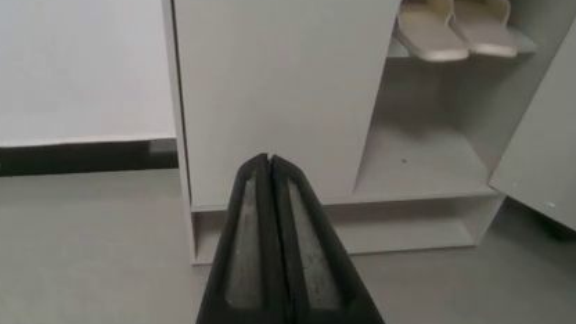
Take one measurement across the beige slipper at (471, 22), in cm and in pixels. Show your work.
Physical size ~ 7.5 cm
Opposite edges: (452, 22), (507, 22)
Size in pixels = 507 - 452 = 55 px
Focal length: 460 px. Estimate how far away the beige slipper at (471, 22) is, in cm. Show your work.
Distance = focal length * physical size / size in pixels = 460 * 7.5 / 55 = 62.7 cm
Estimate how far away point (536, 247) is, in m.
0.80
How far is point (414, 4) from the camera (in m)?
0.63
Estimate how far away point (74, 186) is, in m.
0.88
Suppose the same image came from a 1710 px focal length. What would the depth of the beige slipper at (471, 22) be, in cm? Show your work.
Distance = focal length * physical size / size in pixels = 1710 * 7.5 / 55 = 233.2 cm
